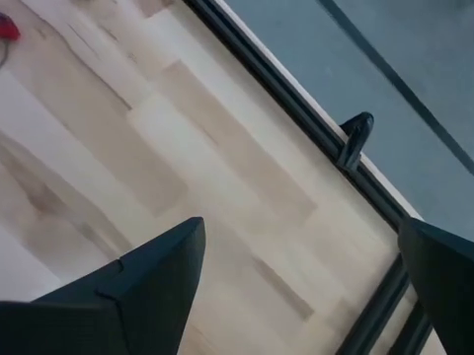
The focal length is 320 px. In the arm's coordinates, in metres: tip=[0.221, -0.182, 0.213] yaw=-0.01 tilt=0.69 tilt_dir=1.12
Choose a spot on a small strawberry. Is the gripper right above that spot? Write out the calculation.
Small strawberry: pixel (2, 26)
Where the gripper would land: (214, 247)
Error right in the image ≈ -0.197 m
Error up in the image ≈ 0.184 m
Image right, in the arm's axes = (cos(yaw), sin(yaw)) = (cos(-0.01), sin(-0.01)) = (1.000, -0.010)
Image up, in the arm's axes = (-sin(yaw), cos(yaw)) = (0.010, 1.000)
Move = error right × image right + error up × image up = -0.197 × (1.000, -0.010) + 0.184 × (0.010, 1.000) = (-0.195, 0.186) m
New position = tip + move = (0.221, -0.182) + (-0.195, 0.186) = (0.026, 0.004) m
Length of the move = √((-0.195)² + 0.186²) = 0.269 m
Lined up (within 0.02 m)? 0.269 ≥ 0.02, so no
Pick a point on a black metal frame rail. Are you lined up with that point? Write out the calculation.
Black metal frame rail: pixel (377, 312)
Where the gripper would land: (214, 247)
Error right in the image ≈ 0.181 m
Error up in the image ≈ -0.066 m
Image right, in the arm's axes = (cos(yaw), sin(yaw)) = (cos(-0.01), sin(-0.01)) = (1.000, -0.010)
Image up, in the arm's axes = (-sin(yaw), cos(yaw)) = (0.010, 1.000)
Move = error right × image right + error up × image up = 0.181 × (1.000, -0.010) + (-0.066) × (0.010, 1.000) = (0.180, -0.068) m
New position = tip + move = (0.221, -0.182) + (0.180, -0.068) = (0.401, -0.250) m
Length of the move = √(0.180² + (-0.068)²) = 0.192 m
Lined up (within 0.02 m)? 0.192 ≥ 0.02, so no
